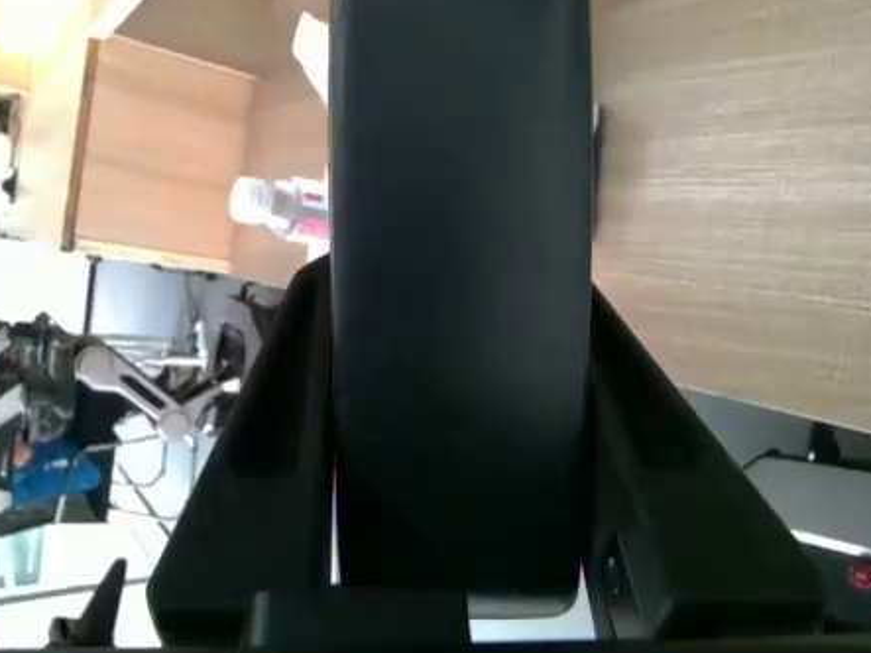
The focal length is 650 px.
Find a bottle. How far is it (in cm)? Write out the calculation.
Location: (284, 205)
Edge pixels: (280, 179), (280, 237)
Size in pixels = 237 − 179 = 58 px
Actual size ≈ 4.9 cm
Depth = focal length × actual size / size in pixels = 650 × 4.9 / 58 = 54.9 cm
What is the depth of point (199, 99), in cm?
103.0
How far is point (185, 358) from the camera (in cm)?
311.0
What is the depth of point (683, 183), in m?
0.423
